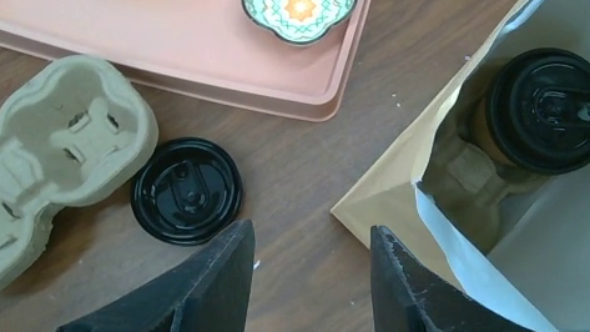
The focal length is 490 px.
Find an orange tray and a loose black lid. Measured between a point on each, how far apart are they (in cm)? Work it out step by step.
Orange tray: pixel (180, 39), depth ≈ 44.3 cm
Loose black lid: pixel (186, 190), depth ≈ 41.3 cm
Gap in the image plane ≈ 13.6 cm
Depth gap = 44.3 − 41.3 = 3.0 cm
Straight-line distance = √(gap in the image plane² + depth gap²) = √(13.6² + 3.0²) = 13.9 cm
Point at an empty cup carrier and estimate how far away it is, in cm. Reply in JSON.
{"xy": [18, 162], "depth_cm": 36.4}
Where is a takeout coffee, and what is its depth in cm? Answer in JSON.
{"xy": [548, 110], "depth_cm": 32.7}
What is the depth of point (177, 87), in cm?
44.3
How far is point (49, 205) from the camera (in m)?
0.363
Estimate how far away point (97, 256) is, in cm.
41.5
